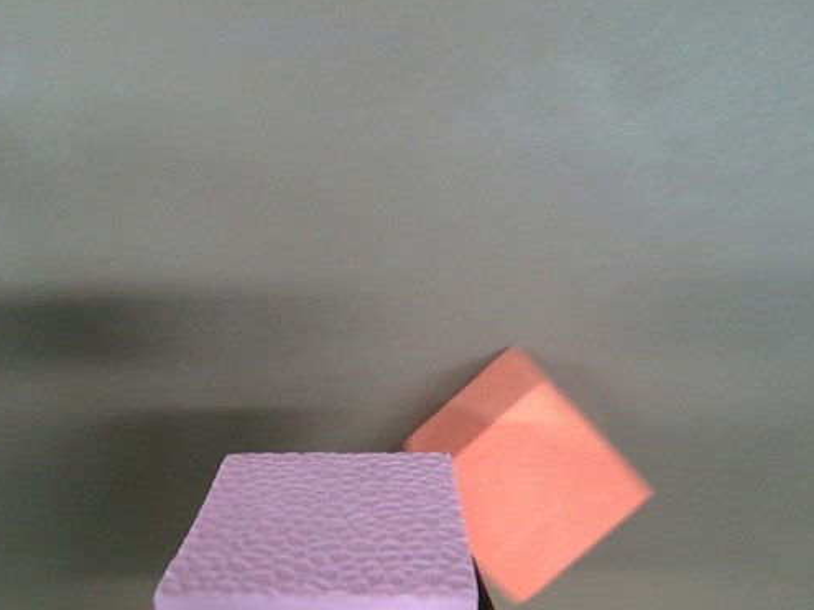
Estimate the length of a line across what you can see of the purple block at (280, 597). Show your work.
Physical size: about 5.8 cm
Endpoints: (155, 597), (476, 597)
Size in the image = 476 - 155 = 321 px
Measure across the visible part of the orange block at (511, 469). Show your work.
Physical size: about 7.6 cm
Endpoints: (450, 402), (585, 551)
Size in the image = sqrt((585 - 450)^2 + (551 - 402)^2) = 201 px
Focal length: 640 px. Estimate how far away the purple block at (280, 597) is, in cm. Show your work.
Depth = focal length * physical size / size in the image = 640 * 5.8 / 321 = 11.6 cm
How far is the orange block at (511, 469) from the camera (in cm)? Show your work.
Depth = focal length * physical size / size in the image = 640 * 7.6 / 201 = 24.2 cm
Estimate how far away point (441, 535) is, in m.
0.132
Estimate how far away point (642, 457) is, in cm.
27.8
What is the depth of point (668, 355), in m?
0.268
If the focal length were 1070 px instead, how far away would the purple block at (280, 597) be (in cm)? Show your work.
Depth = focal length * physical size / size in the image = 1070 * 5.8 / 321 = 19.3 cm
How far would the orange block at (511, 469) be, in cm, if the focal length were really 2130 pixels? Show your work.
Depth = focal length * physical size / size in the image = 2130 * 7.6 / 201 = 80.5 cm
